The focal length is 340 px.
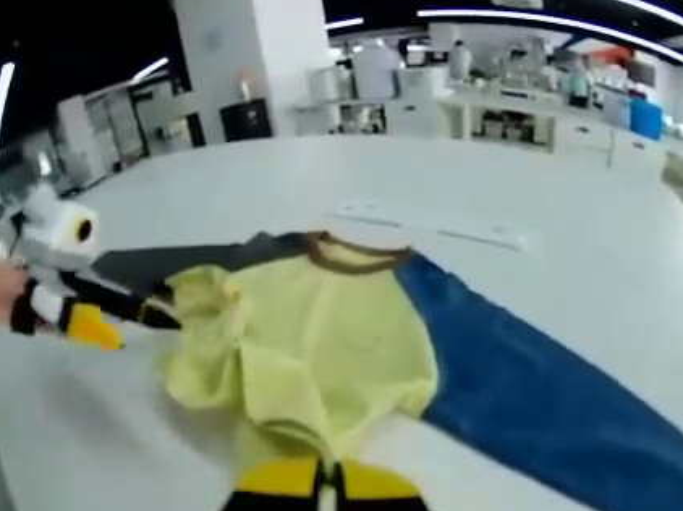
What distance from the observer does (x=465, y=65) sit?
4.864m

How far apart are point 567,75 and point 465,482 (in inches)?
231.77

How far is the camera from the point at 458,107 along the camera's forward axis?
2582mm

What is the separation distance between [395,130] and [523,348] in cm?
237.3

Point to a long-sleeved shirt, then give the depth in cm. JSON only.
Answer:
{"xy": [308, 345], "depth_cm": 28.7}

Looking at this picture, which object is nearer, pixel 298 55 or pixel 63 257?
pixel 63 257

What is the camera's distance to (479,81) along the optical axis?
436.7 centimetres

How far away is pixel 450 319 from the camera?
0.301 meters

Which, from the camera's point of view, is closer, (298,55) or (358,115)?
(298,55)

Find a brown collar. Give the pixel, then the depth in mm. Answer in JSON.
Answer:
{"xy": [348, 256], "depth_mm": 416}

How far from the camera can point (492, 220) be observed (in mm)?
468

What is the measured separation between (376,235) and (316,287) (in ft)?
0.465

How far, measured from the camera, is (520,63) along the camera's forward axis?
440.6cm

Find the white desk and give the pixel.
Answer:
[632, 272]

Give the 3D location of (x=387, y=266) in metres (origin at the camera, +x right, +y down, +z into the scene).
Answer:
(0.053, 0.012, 0.386)

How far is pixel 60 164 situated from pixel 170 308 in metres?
6.350

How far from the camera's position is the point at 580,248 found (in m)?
0.386

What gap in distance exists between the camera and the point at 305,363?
27.0cm

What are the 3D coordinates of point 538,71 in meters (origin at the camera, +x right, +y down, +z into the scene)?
(3.157, -3.060, 4.234)

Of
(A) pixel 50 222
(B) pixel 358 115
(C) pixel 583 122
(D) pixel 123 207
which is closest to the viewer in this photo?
(A) pixel 50 222
